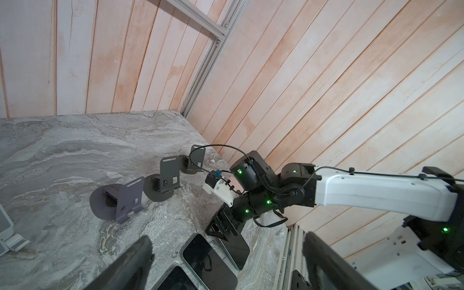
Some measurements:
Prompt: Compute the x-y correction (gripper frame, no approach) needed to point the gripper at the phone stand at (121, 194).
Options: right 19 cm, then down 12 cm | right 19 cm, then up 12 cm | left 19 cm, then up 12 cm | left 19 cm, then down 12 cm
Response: left 19 cm, then down 12 cm

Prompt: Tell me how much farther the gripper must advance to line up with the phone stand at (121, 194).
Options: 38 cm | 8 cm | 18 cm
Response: 18 cm

